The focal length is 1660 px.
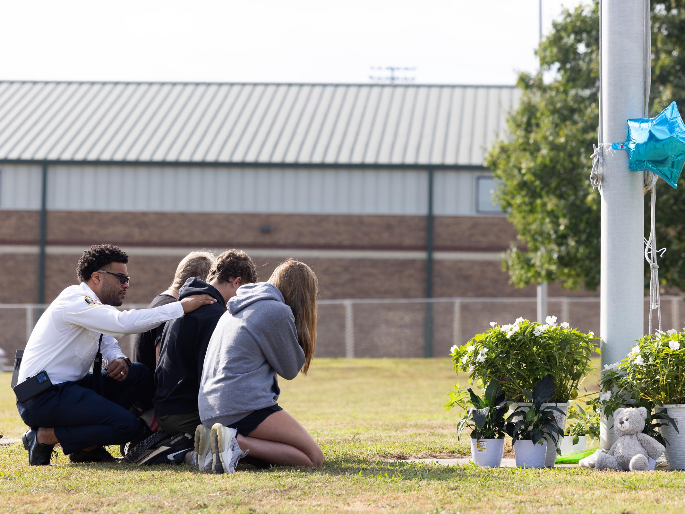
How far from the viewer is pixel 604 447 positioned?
12.2 m

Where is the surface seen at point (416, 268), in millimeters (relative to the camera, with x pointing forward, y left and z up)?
(53872, -2399, -375)

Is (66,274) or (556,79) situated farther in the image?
(66,274)

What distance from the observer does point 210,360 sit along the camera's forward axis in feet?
38.0

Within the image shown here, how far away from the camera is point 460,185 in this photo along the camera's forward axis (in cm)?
5368

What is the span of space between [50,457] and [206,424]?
1.55 metres

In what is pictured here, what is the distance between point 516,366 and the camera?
39.1 feet

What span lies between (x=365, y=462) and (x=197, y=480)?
2112mm

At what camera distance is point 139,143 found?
56.2 m

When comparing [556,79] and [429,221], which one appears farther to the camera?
[429,221]

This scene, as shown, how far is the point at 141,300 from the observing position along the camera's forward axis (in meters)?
53.3

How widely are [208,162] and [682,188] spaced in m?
25.3

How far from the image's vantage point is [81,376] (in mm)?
12464

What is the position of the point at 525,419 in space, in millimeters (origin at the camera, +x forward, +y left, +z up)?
(11537, -1273, -1128)

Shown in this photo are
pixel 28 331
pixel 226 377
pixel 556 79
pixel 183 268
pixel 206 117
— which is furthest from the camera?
pixel 206 117

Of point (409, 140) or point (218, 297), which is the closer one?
point (218, 297)

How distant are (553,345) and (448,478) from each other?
1679mm

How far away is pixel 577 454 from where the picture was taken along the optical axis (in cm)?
1277

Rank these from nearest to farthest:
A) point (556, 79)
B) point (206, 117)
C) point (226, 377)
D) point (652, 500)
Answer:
point (652, 500) < point (226, 377) < point (556, 79) < point (206, 117)

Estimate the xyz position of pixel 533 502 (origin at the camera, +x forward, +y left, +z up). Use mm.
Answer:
(8999, -1035, -1333)

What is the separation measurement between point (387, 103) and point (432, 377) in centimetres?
2134

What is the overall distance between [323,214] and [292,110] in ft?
25.3

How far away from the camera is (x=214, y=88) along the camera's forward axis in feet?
212
